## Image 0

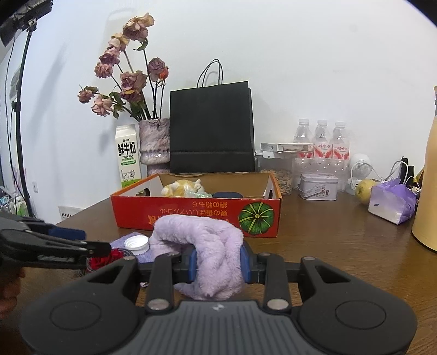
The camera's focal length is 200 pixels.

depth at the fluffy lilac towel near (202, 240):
4.9 in
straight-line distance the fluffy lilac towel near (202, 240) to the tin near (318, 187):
18.7 in
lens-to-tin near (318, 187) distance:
19.9 in
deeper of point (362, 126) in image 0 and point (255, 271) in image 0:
point (362, 126) in image 0
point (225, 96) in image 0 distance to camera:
20.6 in
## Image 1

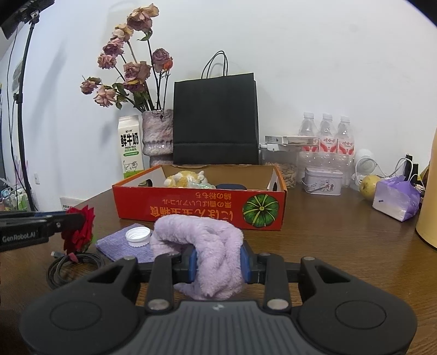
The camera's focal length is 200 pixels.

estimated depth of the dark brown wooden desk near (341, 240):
11.3 in
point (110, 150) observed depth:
32.3 in
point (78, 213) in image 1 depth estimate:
7.5 in
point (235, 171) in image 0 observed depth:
22.8 in
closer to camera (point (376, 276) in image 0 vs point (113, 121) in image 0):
point (376, 276) in image 0
